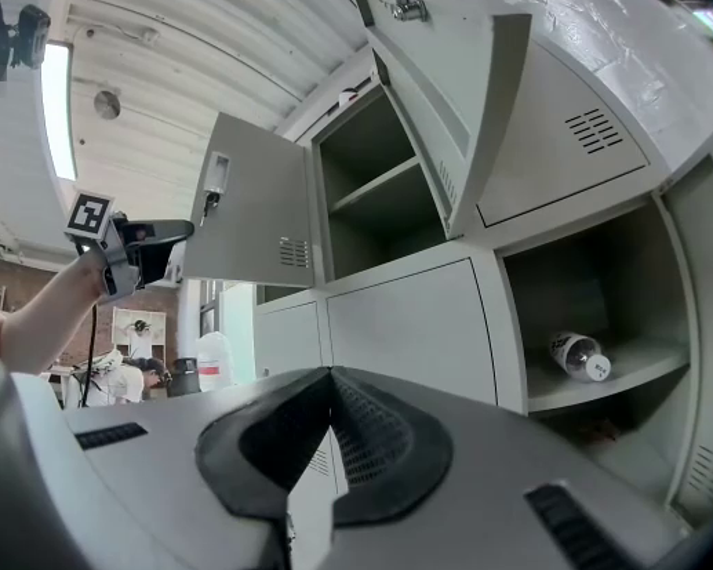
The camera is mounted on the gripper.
So how far away from us is the surface at [345, 182] in this picture? I need it in cm.
58.1 cm

Estimate the distance from the camera to the surface at [407, 260]. I need it in cm.
31.2 cm

Who's closer to the camera, the surface at [418, 258] or the surface at [196, 302]?
The surface at [418, 258]

I need to know which is nearer the camera, the surface at [219, 149] or the surface at [192, 233].
The surface at [192, 233]

